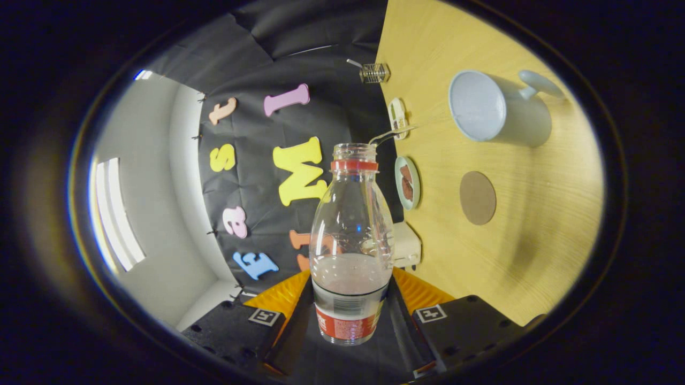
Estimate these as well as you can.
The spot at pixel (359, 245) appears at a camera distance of 10 centimetres.
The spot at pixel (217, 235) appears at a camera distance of 113 centimetres.
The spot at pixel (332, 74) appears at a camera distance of 74 centimetres.
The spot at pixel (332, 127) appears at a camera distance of 81 centimetres.
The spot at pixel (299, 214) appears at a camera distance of 92 centimetres.
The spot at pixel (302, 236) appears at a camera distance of 94 centimetres.
